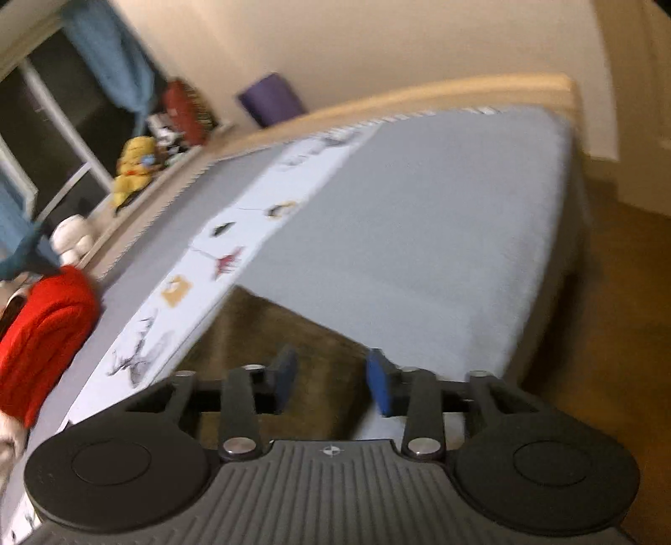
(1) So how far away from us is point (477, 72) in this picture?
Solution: That's 71.1 centimetres.
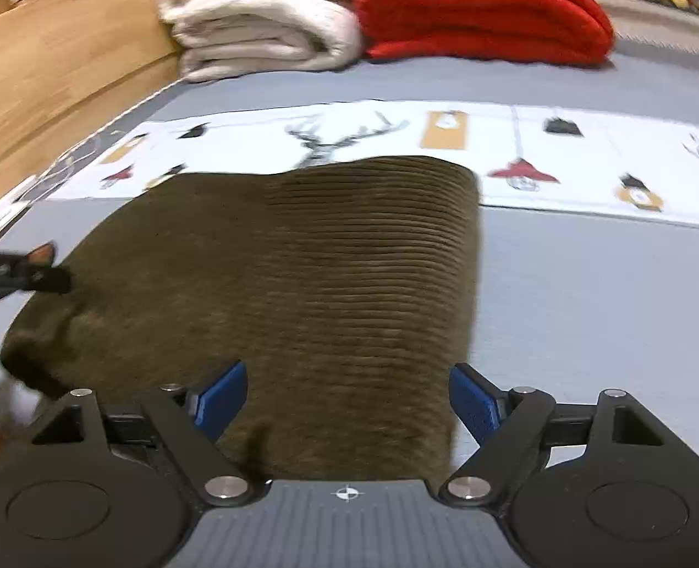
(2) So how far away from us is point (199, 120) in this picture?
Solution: That's 72.9 centimetres.
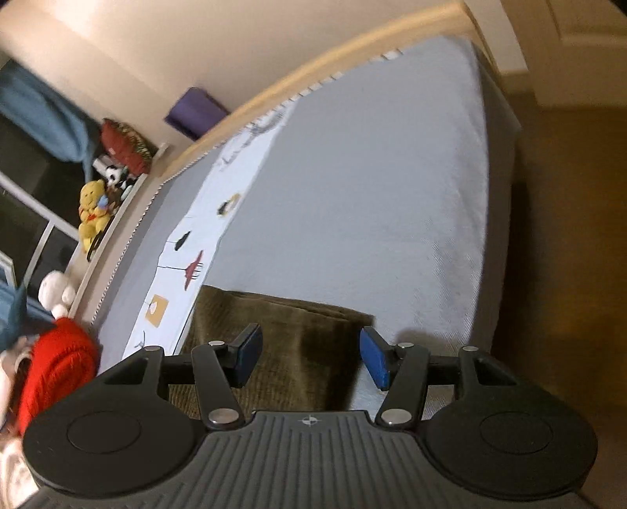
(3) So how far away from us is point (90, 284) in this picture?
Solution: That's 115.4 centimetres.
